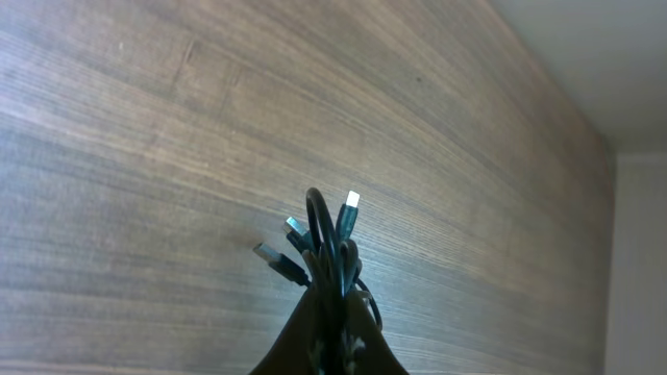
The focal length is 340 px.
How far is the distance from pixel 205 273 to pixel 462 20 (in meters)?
0.431

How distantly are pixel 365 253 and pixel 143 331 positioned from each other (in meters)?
0.193

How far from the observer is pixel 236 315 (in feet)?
0.830

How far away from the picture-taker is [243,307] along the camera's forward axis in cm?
25.6

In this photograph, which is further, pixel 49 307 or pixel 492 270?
pixel 492 270

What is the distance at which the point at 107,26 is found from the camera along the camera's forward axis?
210mm

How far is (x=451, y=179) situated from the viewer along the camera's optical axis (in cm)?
41.5

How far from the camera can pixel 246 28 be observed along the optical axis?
0.867 feet

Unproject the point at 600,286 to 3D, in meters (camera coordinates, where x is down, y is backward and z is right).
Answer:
(0.212, -0.718, 0.573)

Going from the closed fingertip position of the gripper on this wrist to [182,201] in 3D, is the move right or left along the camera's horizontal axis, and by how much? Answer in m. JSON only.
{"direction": "left", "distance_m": 0.104}

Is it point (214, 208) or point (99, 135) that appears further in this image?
point (214, 208)

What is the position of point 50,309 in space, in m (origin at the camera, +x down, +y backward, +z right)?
(0.069, -0.190, -0.162)

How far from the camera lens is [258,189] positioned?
267 millimetres

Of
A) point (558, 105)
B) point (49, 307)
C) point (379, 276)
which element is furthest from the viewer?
point (558, 105)

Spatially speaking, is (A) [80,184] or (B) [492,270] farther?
(B) [492,270]

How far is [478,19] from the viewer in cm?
46.3

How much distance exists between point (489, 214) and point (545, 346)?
0.926 feet

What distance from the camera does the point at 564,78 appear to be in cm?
60.7

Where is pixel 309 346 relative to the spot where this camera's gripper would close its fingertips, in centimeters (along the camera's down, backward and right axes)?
(-0.4, 3.1, -0.4)

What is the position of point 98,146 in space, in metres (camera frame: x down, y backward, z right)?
(-0.026, -0.206, -0.145)

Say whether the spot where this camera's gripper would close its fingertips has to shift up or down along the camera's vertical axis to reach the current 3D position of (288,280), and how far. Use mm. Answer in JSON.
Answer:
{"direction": "down", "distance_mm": 42}

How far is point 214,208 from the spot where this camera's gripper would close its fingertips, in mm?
175

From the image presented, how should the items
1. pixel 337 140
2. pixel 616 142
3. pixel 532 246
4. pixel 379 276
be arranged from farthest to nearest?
pixel 616 142 > pixel 532 246 > pixel 379 276 > pixel 337 140

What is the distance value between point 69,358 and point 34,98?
15.1 centimetres

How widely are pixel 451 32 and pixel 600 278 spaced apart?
0.648 meters

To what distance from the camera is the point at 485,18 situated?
47.4cm

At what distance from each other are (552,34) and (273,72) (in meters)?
0.487
